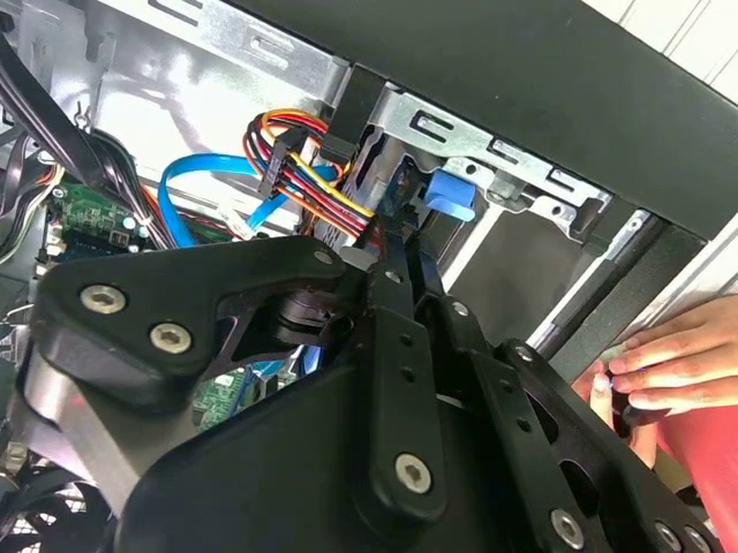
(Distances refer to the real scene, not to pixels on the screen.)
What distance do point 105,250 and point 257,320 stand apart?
9.48 inches

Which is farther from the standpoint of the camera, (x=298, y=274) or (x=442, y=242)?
(x=442, y=242)

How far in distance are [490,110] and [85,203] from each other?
0.875ft

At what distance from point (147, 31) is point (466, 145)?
8.52 inches

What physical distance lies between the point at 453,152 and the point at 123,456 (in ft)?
0.36

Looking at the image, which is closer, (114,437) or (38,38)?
(114,437)

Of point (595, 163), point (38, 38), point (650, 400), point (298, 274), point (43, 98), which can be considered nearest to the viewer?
point (298, 274)

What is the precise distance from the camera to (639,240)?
15.3 centimetres

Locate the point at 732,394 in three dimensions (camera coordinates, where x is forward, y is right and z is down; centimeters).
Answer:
(37.0, 29.9, 9.8)

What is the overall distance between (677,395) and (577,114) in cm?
35.8

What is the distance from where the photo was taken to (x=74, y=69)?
0.677 feet

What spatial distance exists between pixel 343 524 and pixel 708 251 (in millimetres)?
435

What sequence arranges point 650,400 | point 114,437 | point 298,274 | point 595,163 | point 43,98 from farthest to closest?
point 650,400, point 43,98, point 595,163, point 298,274, point 114,437

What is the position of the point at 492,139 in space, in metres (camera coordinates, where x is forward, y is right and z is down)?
(0.130, 0.036, -0.038)

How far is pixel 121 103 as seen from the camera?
0.890 feet

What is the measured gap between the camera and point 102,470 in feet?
0.21

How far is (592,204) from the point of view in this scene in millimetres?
149

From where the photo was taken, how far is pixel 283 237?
0.11 metres

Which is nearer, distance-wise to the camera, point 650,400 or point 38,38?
point 38,38

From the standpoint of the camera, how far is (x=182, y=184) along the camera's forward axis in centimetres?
30.1

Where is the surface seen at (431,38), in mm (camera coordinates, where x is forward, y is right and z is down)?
(111, 16, -58)

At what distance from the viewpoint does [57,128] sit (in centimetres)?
15.9

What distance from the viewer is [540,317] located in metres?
0.18
